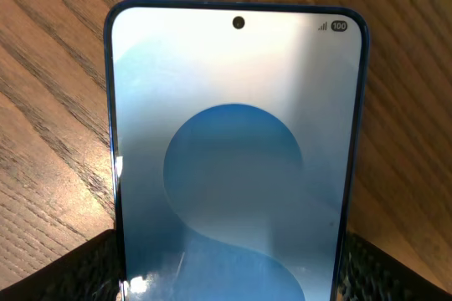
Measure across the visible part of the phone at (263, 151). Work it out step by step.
Actual size ≈ 7.6 cm
Opposite edges: (111, 150), (354, 153)
Apparent size = √((354 − 111)² + (153 − 150)²) = 243 px
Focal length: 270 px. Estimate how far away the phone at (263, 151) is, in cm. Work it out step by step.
Distance = focal length × actual size ÷ apparent size = 270 × 7.6 ÷ 243 = 8.4 cm
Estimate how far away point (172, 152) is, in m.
0.084
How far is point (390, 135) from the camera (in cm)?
9.3
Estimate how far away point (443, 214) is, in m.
0.101
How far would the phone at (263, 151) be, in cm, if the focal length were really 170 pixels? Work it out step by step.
Distance = focal length × actual size ÷ apparent size = 170 × 7.6 ÷ 243 = 5.3 cm
